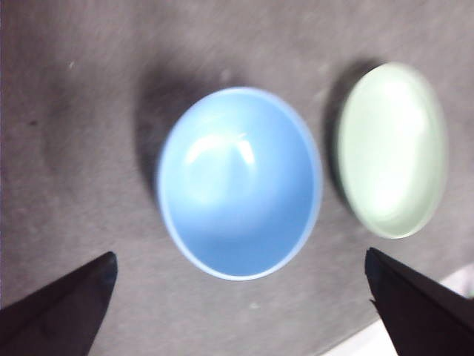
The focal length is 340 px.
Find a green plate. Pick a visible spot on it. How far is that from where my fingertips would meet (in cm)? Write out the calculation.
Where the fingertips would meet: pixel (245, 259), depth ~ 12.3 cm
Green plate: pixel (392, 155), depth ~ 42.2 cm
Ahead = object depth - fingertip depth = 42.2 - 12.3 = 29.9 cm
Right of the fingertips ~ 18.7 cm
Down from the fingertips ~ -5.8 cm
Straight-line distance = sqrt(ahead**2 + right**2 + down**2) = sqrt(29.9**2 + 18.7**2 + (-5.8)**2) = 35.7 cm
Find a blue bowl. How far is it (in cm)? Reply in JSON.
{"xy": [239, 187], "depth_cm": 29.5}
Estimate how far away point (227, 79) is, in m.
0.298
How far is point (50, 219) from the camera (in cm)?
22.3
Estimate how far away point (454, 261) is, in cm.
51.8
